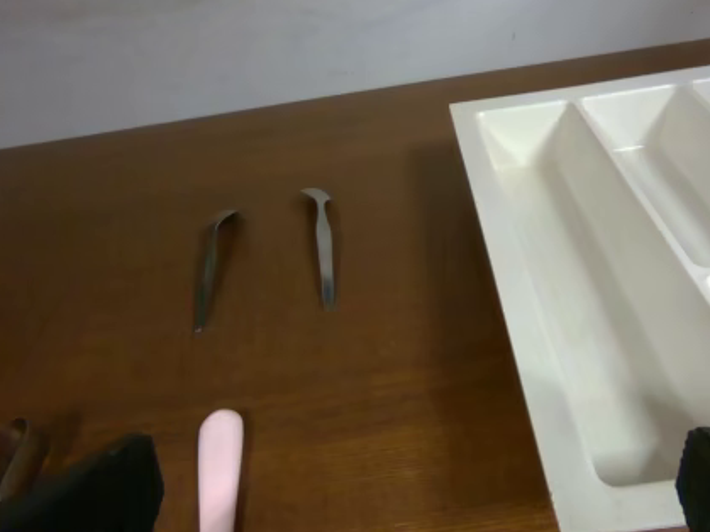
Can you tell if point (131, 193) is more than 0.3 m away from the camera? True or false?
True

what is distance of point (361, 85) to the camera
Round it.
0.59 m

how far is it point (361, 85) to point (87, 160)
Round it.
0.29 m

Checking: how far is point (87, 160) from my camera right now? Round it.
0.58 m

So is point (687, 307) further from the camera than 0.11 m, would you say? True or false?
True

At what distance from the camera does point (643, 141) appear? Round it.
0.40 m

